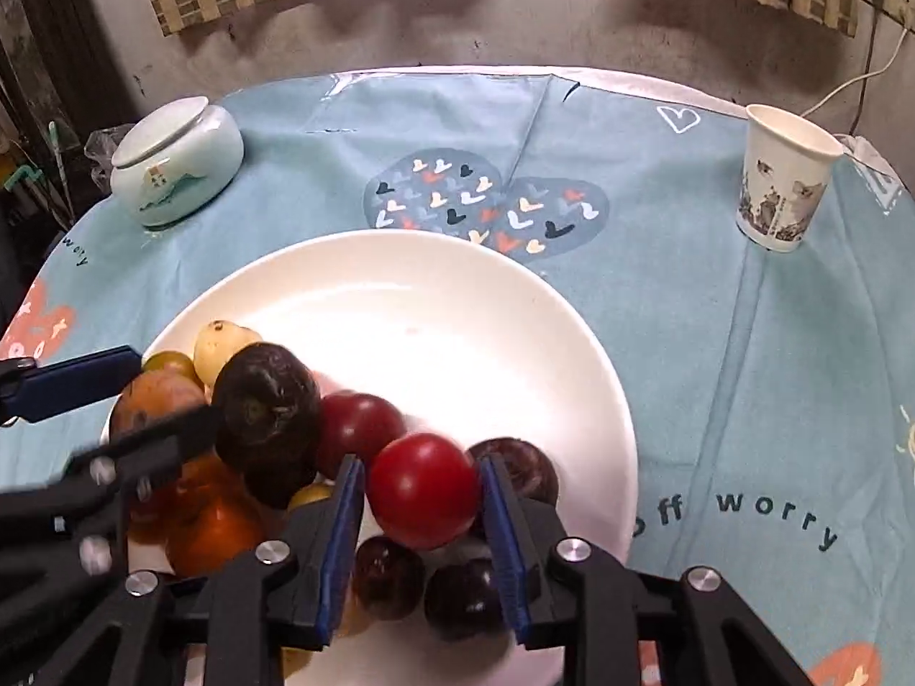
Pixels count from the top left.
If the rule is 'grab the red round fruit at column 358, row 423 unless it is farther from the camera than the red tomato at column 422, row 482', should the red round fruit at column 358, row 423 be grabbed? No.
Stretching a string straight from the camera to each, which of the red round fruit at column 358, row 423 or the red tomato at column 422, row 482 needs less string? The red tomato.
